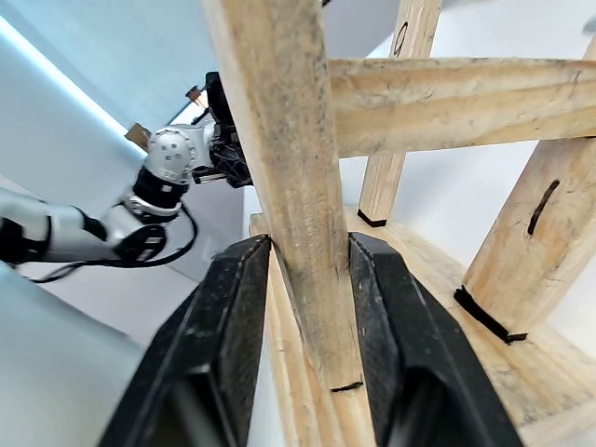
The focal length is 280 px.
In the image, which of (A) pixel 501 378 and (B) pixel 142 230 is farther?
(B) pixel 142 230

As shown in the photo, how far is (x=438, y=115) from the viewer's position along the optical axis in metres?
0.096

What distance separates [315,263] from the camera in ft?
0.324

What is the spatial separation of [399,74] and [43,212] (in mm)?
397

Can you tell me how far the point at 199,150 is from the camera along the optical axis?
0.343 metres

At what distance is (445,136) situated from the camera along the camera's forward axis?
0.328 feet

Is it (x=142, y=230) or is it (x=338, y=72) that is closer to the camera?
(x=338, y=72)

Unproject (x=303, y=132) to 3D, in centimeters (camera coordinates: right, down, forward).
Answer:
(0.0, -2.8, 7.8)

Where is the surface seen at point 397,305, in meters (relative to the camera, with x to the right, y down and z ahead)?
(0.021, 0.016, 0.062)

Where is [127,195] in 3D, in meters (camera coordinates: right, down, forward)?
(-0.232, -0.051, 0.373)

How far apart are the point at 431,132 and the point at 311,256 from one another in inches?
2.33

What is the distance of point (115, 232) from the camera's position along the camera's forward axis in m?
0.369

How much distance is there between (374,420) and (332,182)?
64 mm

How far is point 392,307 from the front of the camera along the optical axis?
0.201 feet

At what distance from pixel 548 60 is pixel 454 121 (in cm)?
4.0

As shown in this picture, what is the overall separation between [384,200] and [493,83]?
187mm

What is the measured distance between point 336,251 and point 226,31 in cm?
7.0

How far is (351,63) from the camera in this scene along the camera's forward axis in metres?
0.082

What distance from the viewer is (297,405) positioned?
5.47 inches

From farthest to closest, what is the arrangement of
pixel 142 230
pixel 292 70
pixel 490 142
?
pixel 142 230, pixel 490 142, pixel 292 70

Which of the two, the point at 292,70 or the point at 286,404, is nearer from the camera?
the point at 292,70

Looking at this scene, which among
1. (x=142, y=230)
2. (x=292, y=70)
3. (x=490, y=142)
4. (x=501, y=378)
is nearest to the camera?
(x=292, y=70)

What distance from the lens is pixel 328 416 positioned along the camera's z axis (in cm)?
13.4
